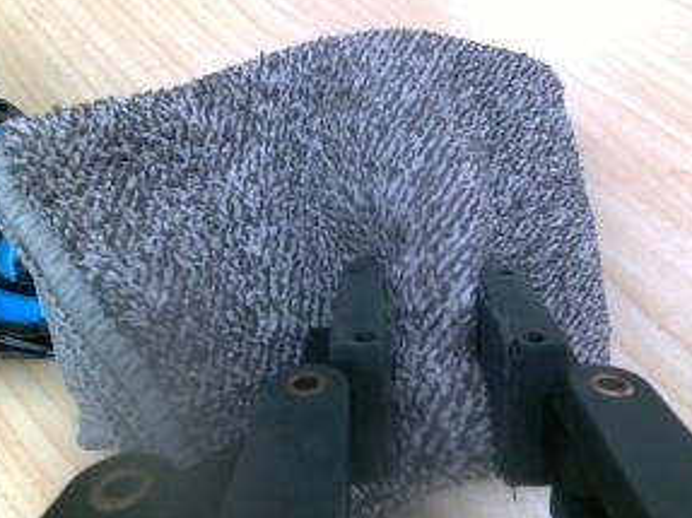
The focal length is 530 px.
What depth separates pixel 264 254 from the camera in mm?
100

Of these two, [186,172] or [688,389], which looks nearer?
[186,172]

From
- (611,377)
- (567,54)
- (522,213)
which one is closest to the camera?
(611,377)

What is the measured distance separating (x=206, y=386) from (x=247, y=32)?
160mm

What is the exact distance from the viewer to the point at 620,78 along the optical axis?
19.0cm

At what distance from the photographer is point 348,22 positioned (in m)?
0.207

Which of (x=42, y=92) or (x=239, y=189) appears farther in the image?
(x=42, y=92)

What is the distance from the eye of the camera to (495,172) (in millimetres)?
121

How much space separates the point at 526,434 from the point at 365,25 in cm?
17.7

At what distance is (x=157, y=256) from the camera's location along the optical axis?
97 mm

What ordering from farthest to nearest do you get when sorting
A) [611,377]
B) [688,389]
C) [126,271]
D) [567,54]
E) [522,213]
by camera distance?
[567,54] > [688,389] > [522,213] > [126,271] > [611,377]

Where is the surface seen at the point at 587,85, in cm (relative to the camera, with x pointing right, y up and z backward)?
(8.9, 6.4, -18.9)

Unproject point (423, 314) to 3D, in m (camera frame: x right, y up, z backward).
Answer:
(0.013, -0.010, -0.090)

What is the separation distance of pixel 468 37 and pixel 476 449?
6.65 inches

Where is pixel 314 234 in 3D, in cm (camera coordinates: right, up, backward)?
(-0.6, 0.5, -10.3)

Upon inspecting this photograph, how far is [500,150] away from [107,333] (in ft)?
0.306

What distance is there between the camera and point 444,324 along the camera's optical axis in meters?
0.089

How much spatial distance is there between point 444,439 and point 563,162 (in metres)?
0.079

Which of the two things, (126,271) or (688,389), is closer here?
(126,271)

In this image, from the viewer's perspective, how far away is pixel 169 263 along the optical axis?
0.097 metres

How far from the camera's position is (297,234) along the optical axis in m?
0.102

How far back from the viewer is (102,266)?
9.4 centimetres
